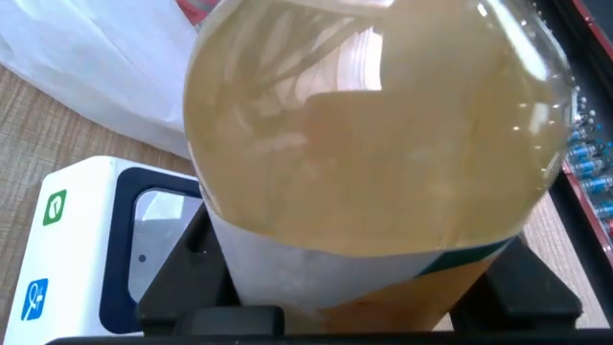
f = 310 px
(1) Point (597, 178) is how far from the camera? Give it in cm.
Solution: About 150.3 centimetres from the camera.
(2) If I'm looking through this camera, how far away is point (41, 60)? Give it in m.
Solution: Looks like 0.174 metres.
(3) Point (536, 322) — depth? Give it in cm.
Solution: It's 6.4 centimetres away.
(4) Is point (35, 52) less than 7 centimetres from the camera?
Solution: Nope
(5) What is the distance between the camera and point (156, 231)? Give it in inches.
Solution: That's 6.8 inches.
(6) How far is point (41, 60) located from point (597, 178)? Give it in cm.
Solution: About 205.1 centimetres apart.
